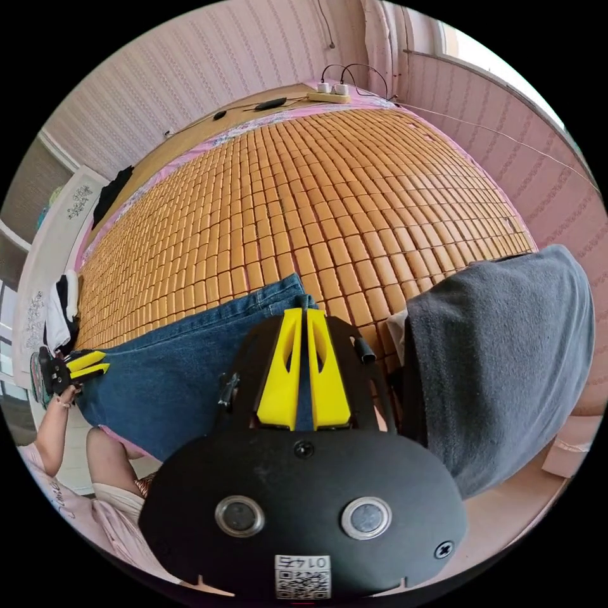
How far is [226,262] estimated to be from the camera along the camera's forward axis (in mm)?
256

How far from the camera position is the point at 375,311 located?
0.653ft

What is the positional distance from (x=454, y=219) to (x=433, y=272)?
0.127m

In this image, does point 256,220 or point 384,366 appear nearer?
point 384,366

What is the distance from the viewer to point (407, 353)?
128mm

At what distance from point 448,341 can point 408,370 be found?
39 mm

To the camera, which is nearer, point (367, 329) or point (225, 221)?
point (367, 329)

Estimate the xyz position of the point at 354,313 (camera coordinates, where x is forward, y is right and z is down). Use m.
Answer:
(0.203, 0.058, 0.003)

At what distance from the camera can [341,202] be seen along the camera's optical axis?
24.8 cm

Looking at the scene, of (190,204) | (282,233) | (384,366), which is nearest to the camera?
(384,366)

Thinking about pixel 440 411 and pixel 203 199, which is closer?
pixel 440 411

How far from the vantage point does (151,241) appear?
33.1 centimetres

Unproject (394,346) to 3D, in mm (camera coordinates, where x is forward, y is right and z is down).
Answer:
(185, 101, 41)

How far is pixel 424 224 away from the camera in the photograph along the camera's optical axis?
0.711 ft

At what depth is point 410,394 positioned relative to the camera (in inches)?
4.49

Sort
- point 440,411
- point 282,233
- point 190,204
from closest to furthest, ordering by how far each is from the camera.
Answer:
point 440,411, point 282,233, point 190,204

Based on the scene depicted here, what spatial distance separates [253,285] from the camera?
238 mm

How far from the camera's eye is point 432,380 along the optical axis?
10.2 cm

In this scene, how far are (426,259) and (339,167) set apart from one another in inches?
9.32

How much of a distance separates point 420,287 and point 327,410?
205mm

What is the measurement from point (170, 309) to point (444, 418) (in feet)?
1.255

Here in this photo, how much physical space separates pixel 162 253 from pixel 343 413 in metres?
0.445

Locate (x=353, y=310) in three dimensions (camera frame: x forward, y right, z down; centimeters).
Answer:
(20.4, 5.6, -0.1)
